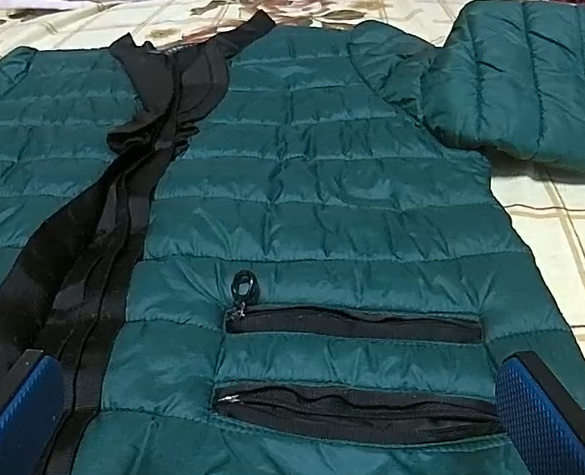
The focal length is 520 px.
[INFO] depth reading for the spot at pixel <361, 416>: 0.18m
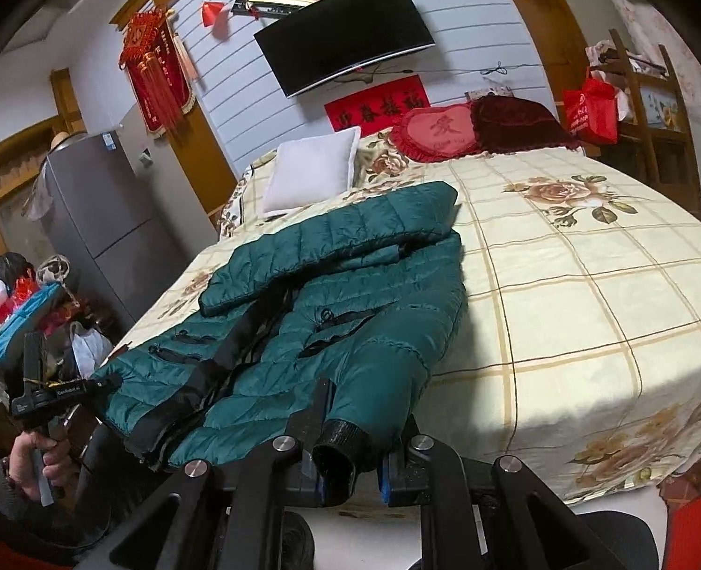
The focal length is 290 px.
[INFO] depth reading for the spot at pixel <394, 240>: 0.34m
